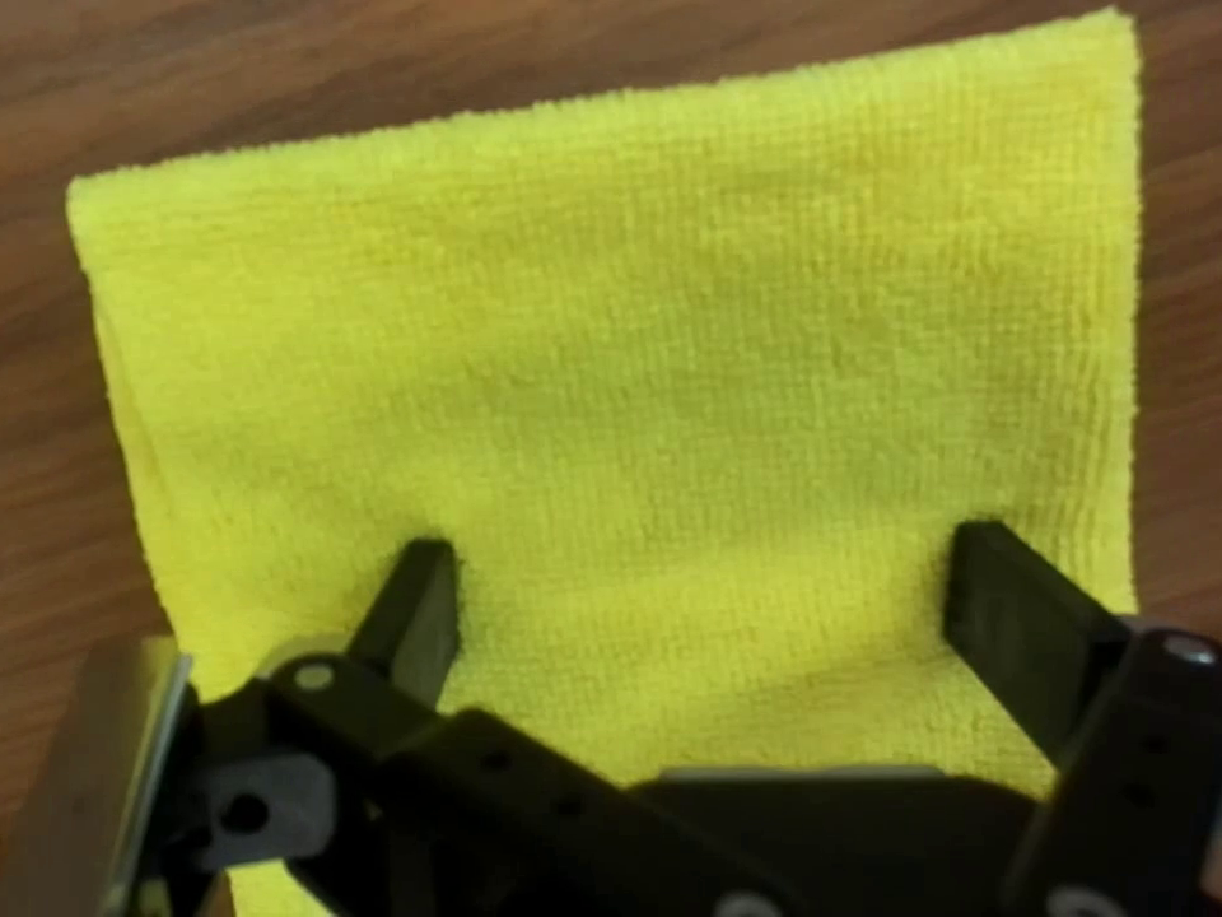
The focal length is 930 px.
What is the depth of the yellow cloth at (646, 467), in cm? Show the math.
Physical span ≈ 16.2 cm
Endpoints: (145, 547), (1133, 390)
Apparent span = √((1133 − 145)² + (547 − 390)²) = 1000 px
Depth = focal length × physical span / apparent span = 930 × 16.2 / 1000 = 15.1 cm
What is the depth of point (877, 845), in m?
0.09
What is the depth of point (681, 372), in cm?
14.6
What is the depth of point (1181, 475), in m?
0.18
